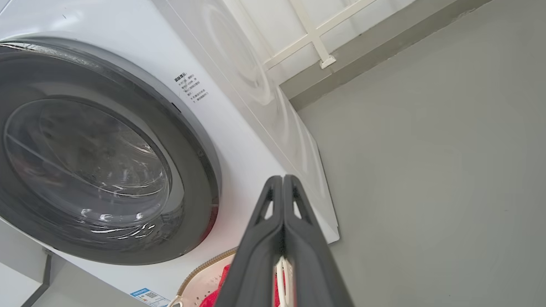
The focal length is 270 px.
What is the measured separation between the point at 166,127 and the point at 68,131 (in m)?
0.238

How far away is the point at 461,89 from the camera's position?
31.87 inches

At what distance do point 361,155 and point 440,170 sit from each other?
0.250 metres

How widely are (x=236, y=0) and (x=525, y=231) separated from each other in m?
1.327

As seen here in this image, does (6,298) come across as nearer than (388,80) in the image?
No

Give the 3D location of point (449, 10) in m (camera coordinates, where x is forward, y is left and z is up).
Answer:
(1.095, -0.717, 0.583)

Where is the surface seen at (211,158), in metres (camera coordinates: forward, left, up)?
(0.477, 0.107, -0.010)

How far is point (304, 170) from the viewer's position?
25.18 inches

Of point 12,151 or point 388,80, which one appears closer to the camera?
point 12,151

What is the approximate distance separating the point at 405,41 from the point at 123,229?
1260 millimetres

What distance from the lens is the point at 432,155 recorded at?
27.26 inches

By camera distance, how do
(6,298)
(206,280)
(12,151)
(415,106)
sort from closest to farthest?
1. (12,151)
2. (206,280)
3. (415,106)
4. (6,298)

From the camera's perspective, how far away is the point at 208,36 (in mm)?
486

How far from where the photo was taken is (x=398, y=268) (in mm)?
530

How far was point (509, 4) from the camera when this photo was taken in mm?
985

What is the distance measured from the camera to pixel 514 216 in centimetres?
47.3

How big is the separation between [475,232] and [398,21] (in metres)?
1.075

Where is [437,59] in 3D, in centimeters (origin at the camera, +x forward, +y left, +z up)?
(100.1, -61.0, 34.7)

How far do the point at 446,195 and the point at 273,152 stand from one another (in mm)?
401

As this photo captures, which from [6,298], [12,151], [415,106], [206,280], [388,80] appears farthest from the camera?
[6,298]

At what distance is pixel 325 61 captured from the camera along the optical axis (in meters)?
1.316

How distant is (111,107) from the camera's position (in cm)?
43.3

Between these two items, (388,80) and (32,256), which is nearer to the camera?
(388,80)
